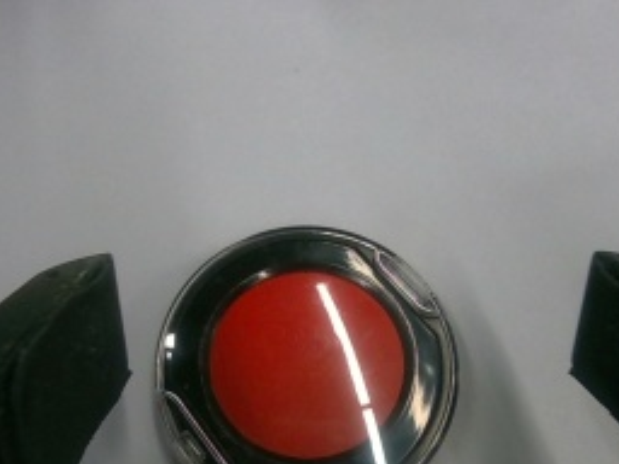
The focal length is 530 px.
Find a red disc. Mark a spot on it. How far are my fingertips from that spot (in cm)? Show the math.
Where the fingertips would meet: at (352, 320), depth ≈ 11.2 cm
Red disc: at (305, 356), depth ≈ 10.7 cm
Ahead = object depth − fingertip depth = 10.7 − 11.2 = -0.5 cm
Right of the fingertips ≈ -1.0 cm
Down from the fingertips ≈ 0.7 cm
Total distance = √(ahead² + right² + down²) = √((-0.5)² + (-1.0)² + 0.7²) = 1.3 cm
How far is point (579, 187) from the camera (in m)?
0.139
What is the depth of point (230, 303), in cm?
11.1
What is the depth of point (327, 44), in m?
0.157
